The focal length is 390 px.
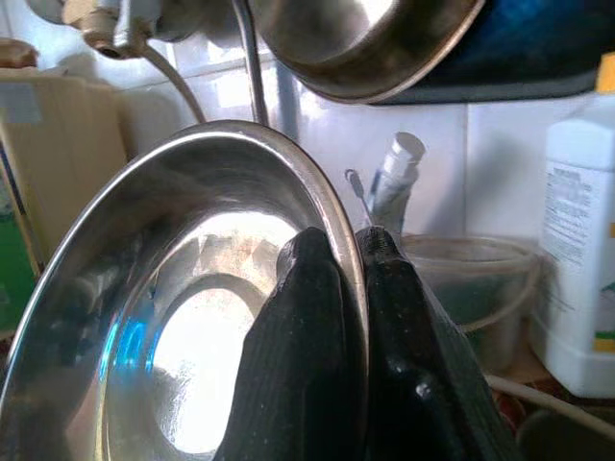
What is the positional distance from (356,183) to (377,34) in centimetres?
11.3

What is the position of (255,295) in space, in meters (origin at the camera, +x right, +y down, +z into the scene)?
(-0.019, 0.026, 0.144)

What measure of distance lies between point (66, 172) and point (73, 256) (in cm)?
42.7

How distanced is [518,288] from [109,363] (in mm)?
256

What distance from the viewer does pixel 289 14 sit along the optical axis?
33.5cm

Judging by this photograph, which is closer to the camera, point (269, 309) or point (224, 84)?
point (269, 309)

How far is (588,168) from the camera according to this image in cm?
23.3

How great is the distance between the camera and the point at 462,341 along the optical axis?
64 mm

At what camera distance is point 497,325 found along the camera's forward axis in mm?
276

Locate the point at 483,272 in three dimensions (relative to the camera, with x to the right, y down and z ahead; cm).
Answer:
(12.6, 3.4, 27.4)

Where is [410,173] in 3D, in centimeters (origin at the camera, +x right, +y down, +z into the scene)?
(8.3, -4.1, 31.0)

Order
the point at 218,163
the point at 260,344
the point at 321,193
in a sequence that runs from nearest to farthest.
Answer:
1. the point at 260,344
2. the point at 321,193
3. the point at 218,163

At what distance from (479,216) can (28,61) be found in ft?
2.301

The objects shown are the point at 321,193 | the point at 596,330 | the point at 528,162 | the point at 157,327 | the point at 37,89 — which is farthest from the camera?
the point at 37,89

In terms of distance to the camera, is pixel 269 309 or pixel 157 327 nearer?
pixel 269 309

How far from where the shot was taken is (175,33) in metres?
0.461

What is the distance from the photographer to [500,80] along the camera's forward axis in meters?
0.294

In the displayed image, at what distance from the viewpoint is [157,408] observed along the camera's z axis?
0.506 ft

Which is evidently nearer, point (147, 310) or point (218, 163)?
point (218, 163)

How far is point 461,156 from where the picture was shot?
13.99 inches

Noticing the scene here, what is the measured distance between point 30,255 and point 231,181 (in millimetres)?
446

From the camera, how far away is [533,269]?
27.2cm
